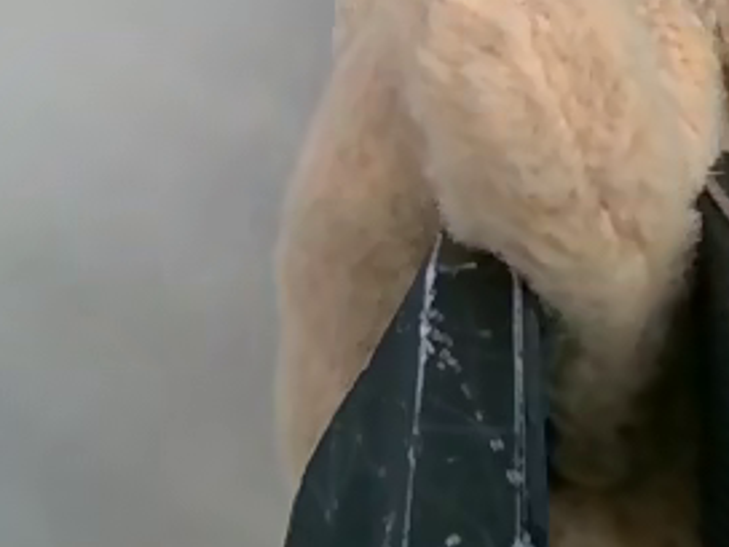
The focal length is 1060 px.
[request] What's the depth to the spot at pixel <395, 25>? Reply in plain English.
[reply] Seen from the camera, the spot at pixel <395, 25> lies at a depth of 7.4 cm.
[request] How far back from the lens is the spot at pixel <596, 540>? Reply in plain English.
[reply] The spot at pixel <596, 540> lies at roughly 8.1 cm from the camera.
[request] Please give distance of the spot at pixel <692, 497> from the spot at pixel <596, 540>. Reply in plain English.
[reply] The distance from the spot at pixel <692, 497> to the spot at pixel <596, 540> is 0.8 cm.
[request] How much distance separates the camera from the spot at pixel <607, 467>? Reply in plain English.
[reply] The spot at pixel <607, 467> is at a depth of 7.9 cm.
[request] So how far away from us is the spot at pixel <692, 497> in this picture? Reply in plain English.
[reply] In this image, the depth of the spot at pixel <692, 497> is roughly 7.8 cm.
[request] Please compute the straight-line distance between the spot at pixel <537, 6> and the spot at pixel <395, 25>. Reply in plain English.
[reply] The vector from the spot at pixel <537, 6> to the spot at pixel <395, 25> has a length of 1.0 cm.
